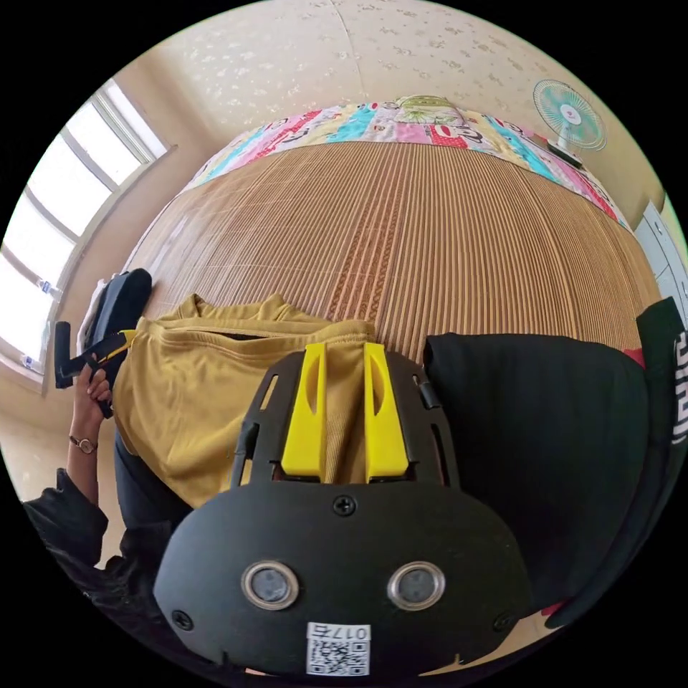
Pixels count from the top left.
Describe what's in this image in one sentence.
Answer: A fisheye view from a black and yellow gripper over a bed with a brown slatted mat, with a mustard-yellow garment and black clothing in front, a second gripper held by a hand on the left, a window, and a small fan at the back.
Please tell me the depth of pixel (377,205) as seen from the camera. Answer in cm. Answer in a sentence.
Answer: The camera depth at pixel (377,205) is 33.1 centimeters.
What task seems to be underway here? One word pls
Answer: Folding
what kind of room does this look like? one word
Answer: Bedroom
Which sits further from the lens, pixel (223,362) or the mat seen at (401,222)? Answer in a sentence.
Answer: Ranking the mat seen at (401,222) and pixel (223,362) by depth, the farther comes out as the mat seen at (401,222).
